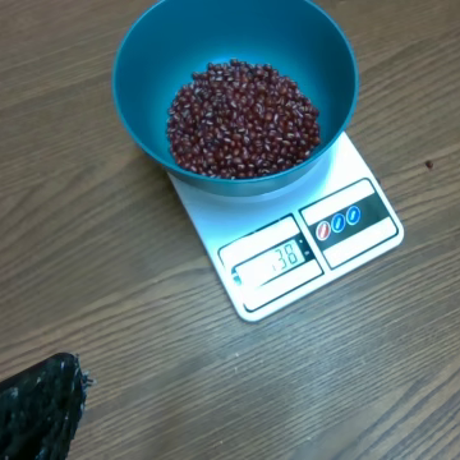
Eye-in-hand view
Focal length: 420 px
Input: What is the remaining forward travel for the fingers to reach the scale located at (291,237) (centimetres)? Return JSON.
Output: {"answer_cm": 22.6}
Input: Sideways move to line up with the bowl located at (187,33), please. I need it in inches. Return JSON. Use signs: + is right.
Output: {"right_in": -3.1}
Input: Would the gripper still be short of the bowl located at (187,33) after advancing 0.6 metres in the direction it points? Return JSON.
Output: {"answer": false}
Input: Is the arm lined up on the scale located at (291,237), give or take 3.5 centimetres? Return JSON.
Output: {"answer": false}
